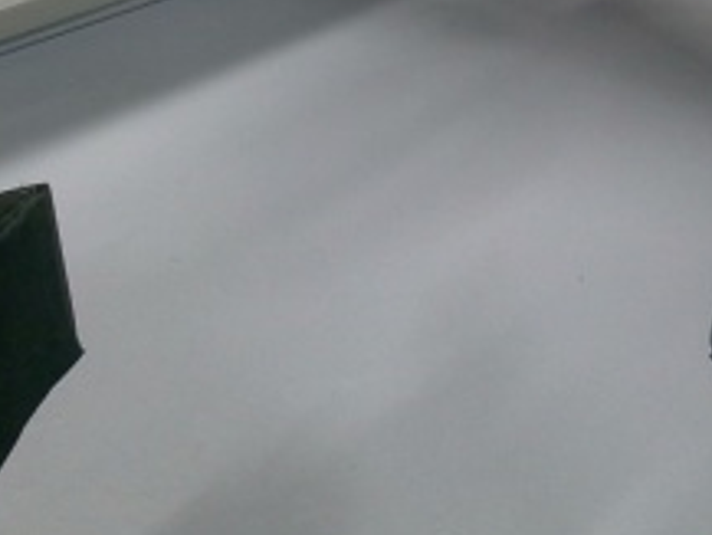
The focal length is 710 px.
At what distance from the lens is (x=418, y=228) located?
0.624 feet

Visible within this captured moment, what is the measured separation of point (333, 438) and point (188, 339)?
3.9cm

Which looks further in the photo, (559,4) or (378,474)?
(559,4)

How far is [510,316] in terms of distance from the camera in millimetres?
176

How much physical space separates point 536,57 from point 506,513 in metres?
0.162

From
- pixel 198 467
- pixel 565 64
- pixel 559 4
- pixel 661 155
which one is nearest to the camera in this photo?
pixel 198 467

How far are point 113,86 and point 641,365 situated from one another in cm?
16.6

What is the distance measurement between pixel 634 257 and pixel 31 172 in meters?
0.163

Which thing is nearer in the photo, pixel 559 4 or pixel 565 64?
pixel 565 64

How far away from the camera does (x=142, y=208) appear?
0.601ft

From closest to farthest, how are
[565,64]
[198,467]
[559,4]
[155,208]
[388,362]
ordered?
1. [198,467]
2. [388,362]
3. [155,208]
4. [565,64]
5. [559,4]

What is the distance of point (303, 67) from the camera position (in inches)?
8.95

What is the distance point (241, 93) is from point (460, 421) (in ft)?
0.394

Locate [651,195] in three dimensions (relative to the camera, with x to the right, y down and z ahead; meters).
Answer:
(0.086, -0.021, 0.209)

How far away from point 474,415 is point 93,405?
0.266 ft

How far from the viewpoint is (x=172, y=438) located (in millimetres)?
146

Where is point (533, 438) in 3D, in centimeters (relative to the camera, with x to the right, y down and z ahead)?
(3.8, 3.7, 15.6)

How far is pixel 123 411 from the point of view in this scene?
0.148 meters

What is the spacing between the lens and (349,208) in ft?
0.629

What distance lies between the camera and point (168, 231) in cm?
18.0

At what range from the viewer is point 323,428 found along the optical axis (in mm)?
152

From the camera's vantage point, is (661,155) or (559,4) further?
(559,4)

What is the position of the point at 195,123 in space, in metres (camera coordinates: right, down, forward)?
(-0.047, -0.042, 0.205)
